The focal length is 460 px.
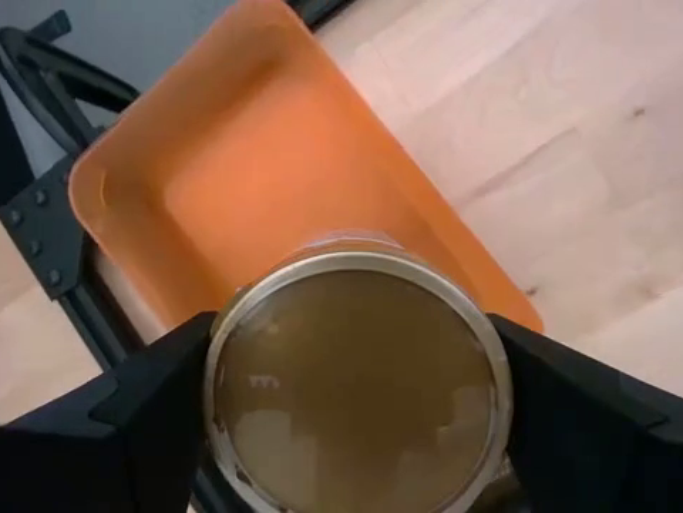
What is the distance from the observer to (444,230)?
0.24m

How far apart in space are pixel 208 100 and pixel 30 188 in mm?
112

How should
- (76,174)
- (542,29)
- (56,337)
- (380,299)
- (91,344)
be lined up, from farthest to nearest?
(56,337), (91,344), (542,29), (76,174), (380,299)

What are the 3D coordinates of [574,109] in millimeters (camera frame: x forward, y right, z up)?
(229, 111, 71)

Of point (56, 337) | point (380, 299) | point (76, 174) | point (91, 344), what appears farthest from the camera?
point (56, 337)

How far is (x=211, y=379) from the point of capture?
83 millimetres

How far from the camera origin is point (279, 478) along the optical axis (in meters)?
0.08

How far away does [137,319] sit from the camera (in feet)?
0.87

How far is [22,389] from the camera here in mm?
281

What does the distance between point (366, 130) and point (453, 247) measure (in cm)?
7.5

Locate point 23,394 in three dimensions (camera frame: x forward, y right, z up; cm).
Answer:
(28.2, -20.6, -8.9)

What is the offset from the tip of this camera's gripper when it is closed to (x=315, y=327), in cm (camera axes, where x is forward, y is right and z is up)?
(-2.9, -0.6, 0.8)

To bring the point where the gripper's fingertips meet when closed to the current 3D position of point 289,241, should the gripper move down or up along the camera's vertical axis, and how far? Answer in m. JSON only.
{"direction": "up", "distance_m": 0.028}

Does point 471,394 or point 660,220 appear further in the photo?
point 660,220

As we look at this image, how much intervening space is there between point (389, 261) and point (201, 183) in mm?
194

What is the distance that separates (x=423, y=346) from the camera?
0.266 feet

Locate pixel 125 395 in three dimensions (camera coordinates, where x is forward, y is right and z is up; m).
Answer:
(0.066, -0.032, -0.021)

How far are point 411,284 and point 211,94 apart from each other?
17.9cm

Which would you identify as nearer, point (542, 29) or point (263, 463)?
point (263, 463)

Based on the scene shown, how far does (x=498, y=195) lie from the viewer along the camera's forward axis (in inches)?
9.36

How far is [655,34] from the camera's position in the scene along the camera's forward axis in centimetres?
22.2

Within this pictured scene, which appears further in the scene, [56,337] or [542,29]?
[56,337]

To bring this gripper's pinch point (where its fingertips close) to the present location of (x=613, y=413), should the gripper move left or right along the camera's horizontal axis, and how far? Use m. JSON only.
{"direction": "right", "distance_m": 0.035}

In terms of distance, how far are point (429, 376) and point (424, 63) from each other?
0.632 feet

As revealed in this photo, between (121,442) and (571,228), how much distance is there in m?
0.23

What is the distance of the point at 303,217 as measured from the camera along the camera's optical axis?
0.813 ft

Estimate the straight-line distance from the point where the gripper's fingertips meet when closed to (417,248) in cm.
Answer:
14.3
